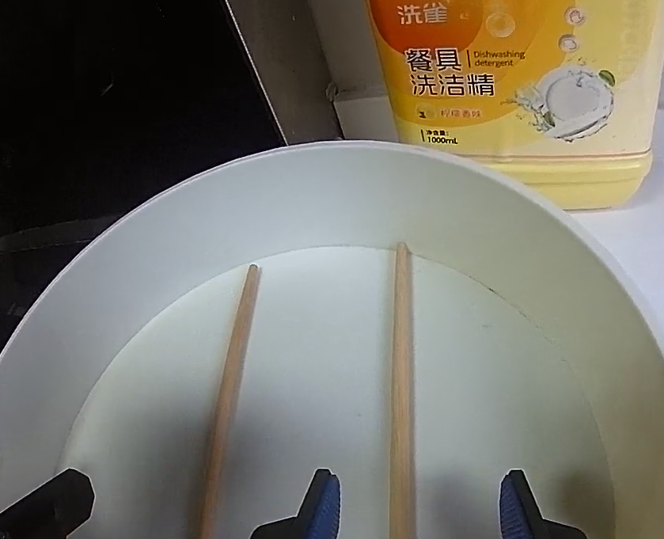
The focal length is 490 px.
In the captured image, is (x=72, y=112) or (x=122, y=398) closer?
(x=122, y=398)

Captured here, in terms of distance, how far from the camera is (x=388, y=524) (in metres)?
0.151

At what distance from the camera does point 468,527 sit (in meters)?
0.142

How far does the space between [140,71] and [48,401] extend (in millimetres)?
192

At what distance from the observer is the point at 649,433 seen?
110 millimetres

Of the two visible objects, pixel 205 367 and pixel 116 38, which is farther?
pixel 116 38

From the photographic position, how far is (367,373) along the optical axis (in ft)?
0.638

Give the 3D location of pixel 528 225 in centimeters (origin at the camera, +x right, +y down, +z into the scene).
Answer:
(6.8, -1.8, 16.2)

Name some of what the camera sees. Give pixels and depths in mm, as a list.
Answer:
- yellow dish detergent jug [510,17]: 174 mm

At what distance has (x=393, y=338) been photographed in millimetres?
201

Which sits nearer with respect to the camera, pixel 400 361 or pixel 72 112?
pixel 400 361

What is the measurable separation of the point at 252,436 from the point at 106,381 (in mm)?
105

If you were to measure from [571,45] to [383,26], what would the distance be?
0.080 metres

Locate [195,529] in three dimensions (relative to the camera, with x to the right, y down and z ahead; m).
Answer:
(-0.060, 0.101, 0.173)

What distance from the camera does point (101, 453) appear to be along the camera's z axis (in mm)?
214

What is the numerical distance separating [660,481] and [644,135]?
176 mm

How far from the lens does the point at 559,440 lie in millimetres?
152

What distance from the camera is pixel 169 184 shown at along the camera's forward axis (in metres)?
0.338
